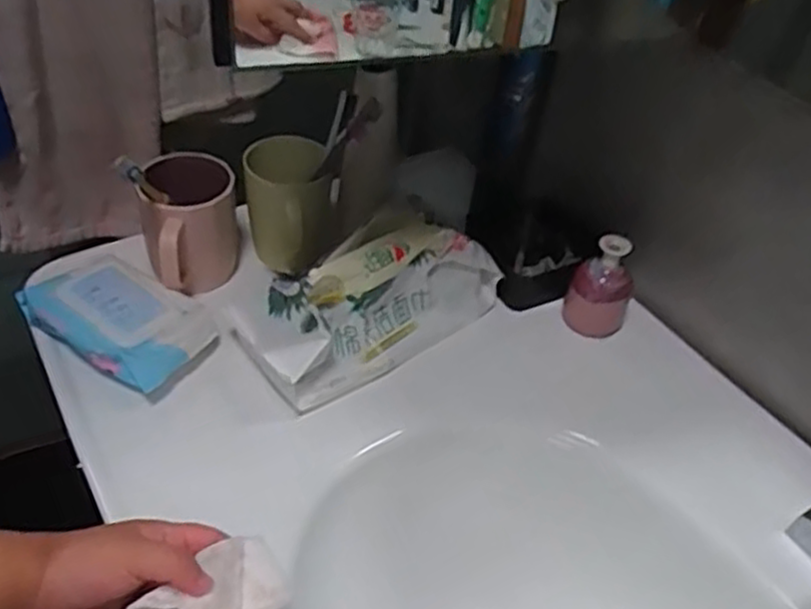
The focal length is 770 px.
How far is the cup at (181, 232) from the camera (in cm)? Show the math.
Edges: (188, 151), (188, 295)
Physical size ≈ 12.8 cm
Size in the image = 295 - 151 = 144 px
Distance = focal length · physical size / size in the image = 770 · 12.8 / 144 = 68.4 cm
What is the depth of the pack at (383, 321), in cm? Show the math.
Edges: (253, 362), (484, 249)
Physical size ≈ 21.9 cm
Size in the image = √((484 - 253)² + (362 - 249)²) = 257 px
Distance = focal length · physical size / size in the image = 770 · 21.9 / 257 = 65.6 cm
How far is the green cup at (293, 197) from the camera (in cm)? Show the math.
Edges: (281, 134), (299, 274)
Physical size ≈ 12.9 cm
Size in the image = √((299 - 281)² + (274 - 134)²) = 141 px
Distance = focal length · physical size / size in the image = 770 · 12.9 / 141 = 70.4 cm
